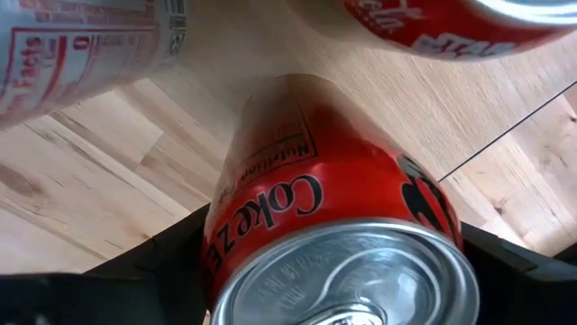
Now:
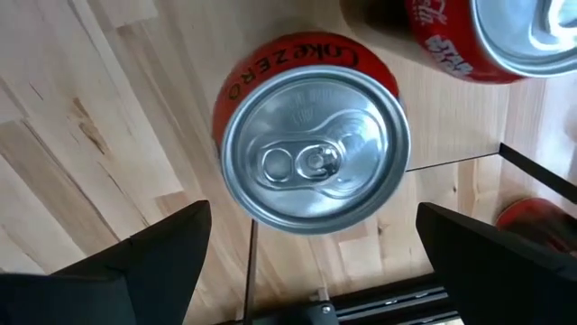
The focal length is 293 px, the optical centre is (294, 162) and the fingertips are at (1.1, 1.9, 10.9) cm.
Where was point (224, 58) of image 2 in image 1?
[225, 132]
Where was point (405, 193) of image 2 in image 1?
[506, 157]
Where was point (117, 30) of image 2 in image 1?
[141, 163]
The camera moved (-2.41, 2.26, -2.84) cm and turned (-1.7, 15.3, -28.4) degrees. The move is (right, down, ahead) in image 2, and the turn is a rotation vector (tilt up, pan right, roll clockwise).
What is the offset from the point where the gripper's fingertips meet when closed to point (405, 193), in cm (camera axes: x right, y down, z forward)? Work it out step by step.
Same point in image 1: (506, 157)
Lens distortion: small
Corrected for the turn = (506, 157) rotated by (1.7, -15.3, 28.4) degrees = (389, 220)
Disparity in y = 220 - 193 = 27 px
Pixels from centre = 220 - 162 = 58 px
Depth = (focal length * move down - pixels from centre * move ahead) / disparity = (293 * 2.26 - 58 * (-2.84)) / 27 = (662.18 - (-164.72)) / 27 = 826.9 / 27 = 30.6 cm
Right of the camera = (x - centre x) * depth / focal length = (405 - 294) * 30.6 / 293 = 11.6 cm
Down from the camera = (y - centre y) * depth / focal length = (193 - 162) * 30.6 / 293 = 3.2 cm
From the fingertips = (right, down, depth) - fingertips = (11.6, 3.2, 30.6) - (1.1, 1.9, 10.9) = (10.5, 1.3, 19.7) cm
Would closing now pinch that exact spot? no
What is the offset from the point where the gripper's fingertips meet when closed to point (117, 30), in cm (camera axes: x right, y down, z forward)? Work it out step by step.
Same point in image 1: (141, 163)
Lens distortion: small
Corrected for the turn = (141, 163) rotated by (1.7, -15.3, 28.4) degrees = (50, 44)
Disparity in x = 50 - 117 = -67 px
Pixels from centre = 50 - 294 = -244 px
Depth = (focal length * move right - pixels from centre * move ahead) / disparity = (293 * (-2.41) - (-244) * (-2.84)) / (-67) = (-706.13 - 692.96) / (-67) = -1399.09 / (-67) = 20.9 cm
Right of the camera ~ -12.8 cm
Down from the camera ~ -9.5 cm
From the fingertips = (right, down, depth) - fingertips = (-12.8, -9.5, 20.9) - (1.1, 1.9, 10.9) = (-13.9, -11.4, 10.0) cm
Would closing now pinch that exact spot? no
